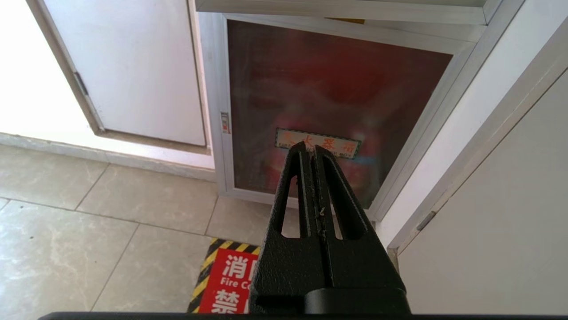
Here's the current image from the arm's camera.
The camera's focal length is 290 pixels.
Given point x=153, y=174 and point x=227, y=281, return the one closer to the camera. -> point x=227, y=281
Given point x=20, y=145 and point x=334, y=100, return the one closer to the camera. -> point x=334, y=100
Given point x=427, y=230 and point x=42, y=196, return the one closer to the camera. -> point x=427, y=230
Let me know whether point x=166, y=126 is farther from the camera than 0.56 m. (yes/no) -> yes
